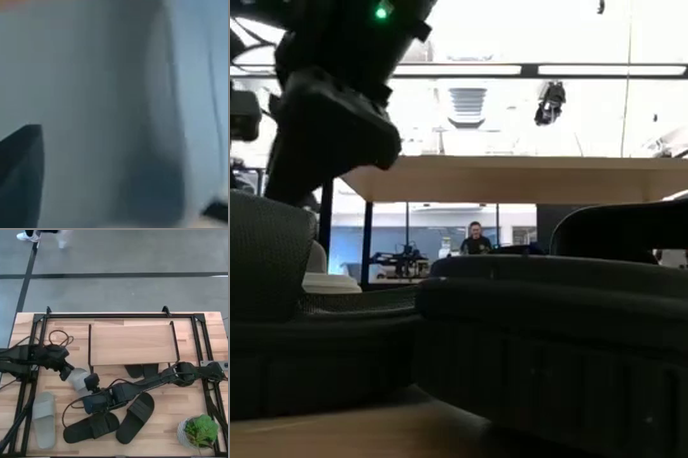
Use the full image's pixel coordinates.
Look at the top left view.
Operator: Find the distance between the grey slide @ (20, 97) and the spot at pixel (137, 77). I need it in centimetres.
Robot: 5.4cm
Operator: Camera-to-spot at pixel (67, 22) range in centimetres?
Robot: 19.6cm
Operator: how far apart the spot at pixel (63, 164) and the spot at pixel (119, 172)
I need it in centimetres.
Robot: 2.8cm
Operator: Which one's nearer, the spot at pixel (217, 118) or the grey slide @ (20, 97)?
Robot: the grey slide @ (20, 97)
